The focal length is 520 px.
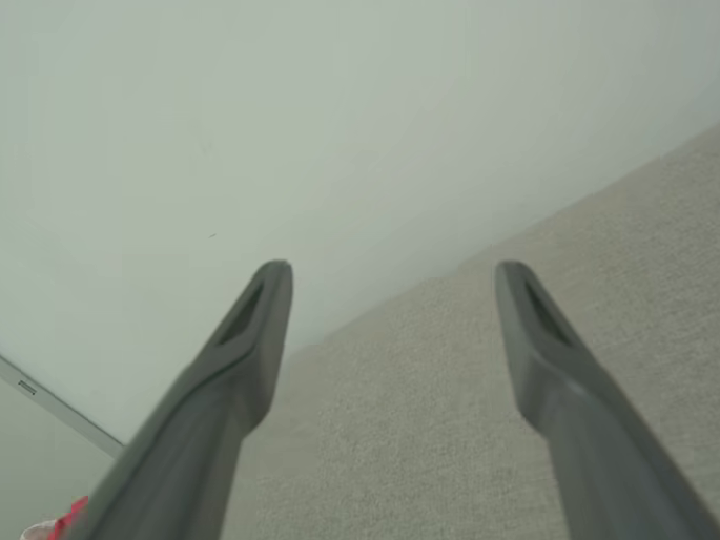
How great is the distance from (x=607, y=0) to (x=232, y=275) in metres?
0.598

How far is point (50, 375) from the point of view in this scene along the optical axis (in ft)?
3.406

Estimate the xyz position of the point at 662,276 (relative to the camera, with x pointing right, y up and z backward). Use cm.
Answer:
(17.7, -0.4, -29.0)

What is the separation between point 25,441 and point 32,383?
0.113m

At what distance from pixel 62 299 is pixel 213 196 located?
394 millimetres

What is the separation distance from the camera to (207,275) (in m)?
0.799

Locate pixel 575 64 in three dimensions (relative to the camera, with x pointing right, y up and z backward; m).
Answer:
(0.226, 0.216, -0.515)

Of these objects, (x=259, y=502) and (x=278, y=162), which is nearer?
(x=259, y=502)

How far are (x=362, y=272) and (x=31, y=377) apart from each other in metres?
0.767

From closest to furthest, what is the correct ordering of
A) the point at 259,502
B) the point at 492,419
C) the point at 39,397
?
the point at 492,419 → the point at 259,502 → the point at 39,397

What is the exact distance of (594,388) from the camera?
0.244 ft

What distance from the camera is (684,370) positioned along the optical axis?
0.237m

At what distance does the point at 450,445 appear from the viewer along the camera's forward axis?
30.8cm

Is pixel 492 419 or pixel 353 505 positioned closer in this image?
pixel 492 419

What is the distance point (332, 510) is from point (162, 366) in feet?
2.267

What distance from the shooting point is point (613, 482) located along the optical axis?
0.064m

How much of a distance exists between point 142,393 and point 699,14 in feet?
3.405

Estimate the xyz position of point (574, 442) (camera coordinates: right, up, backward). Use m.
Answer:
(0.031, -0.025, -0.073)

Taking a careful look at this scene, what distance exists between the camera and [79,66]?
2.123 ft

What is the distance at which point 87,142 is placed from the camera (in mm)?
709

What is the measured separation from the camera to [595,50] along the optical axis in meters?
0.503

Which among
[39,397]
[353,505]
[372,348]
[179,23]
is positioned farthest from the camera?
[39,397]

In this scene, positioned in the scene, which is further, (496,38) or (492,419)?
(496,38)
